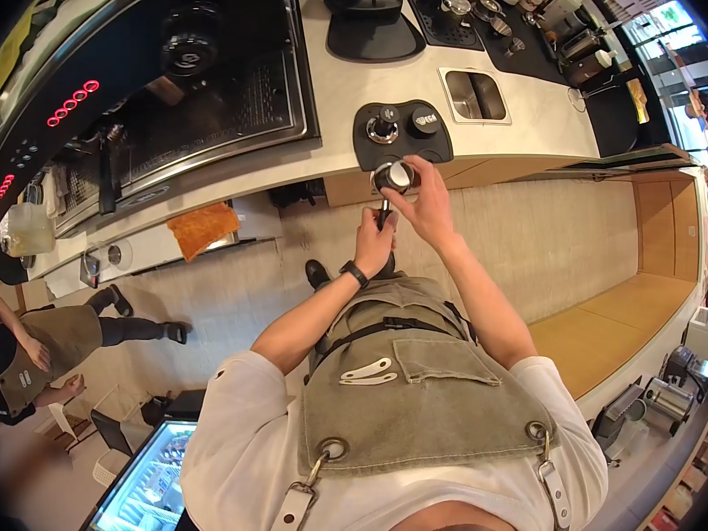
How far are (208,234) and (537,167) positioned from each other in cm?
180.6

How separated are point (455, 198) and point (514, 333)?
1.224m

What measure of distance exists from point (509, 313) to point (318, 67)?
0.619 m

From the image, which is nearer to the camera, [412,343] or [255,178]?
[412,343]

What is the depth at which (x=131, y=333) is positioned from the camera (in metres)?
1.124

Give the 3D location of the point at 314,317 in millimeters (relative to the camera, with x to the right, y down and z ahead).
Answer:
(-66, 85, 442)

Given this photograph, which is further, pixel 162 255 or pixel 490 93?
pixel 162 255

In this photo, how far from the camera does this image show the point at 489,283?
408 millimetres

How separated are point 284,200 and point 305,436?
3.756ft

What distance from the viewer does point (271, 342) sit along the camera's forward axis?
0.414 m

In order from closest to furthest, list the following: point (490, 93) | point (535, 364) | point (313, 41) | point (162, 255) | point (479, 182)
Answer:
1. point (535, 364)
2. point (313, 41)
3. point (490, 93)
4. point (162, 255)
5. point (479, 182)

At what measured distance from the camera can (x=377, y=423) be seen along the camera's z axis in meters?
0.206

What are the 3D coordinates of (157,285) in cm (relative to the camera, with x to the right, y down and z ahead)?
(-125.5, 12.5, 140.3)

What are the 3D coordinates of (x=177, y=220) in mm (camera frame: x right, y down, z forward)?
(-434, -111, 560)

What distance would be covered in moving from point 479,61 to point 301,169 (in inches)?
21.72

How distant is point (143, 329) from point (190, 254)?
3.621 ft

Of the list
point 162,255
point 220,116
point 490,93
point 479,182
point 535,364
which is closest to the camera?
point 535,364

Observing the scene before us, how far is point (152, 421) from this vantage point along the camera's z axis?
1.294 m

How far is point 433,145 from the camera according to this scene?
51.6cm

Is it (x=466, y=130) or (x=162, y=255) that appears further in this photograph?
(x=162, y=255)

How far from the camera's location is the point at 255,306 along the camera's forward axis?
144.8 centimetres

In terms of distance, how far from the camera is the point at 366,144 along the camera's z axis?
51.6cm

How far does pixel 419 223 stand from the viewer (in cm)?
43.5
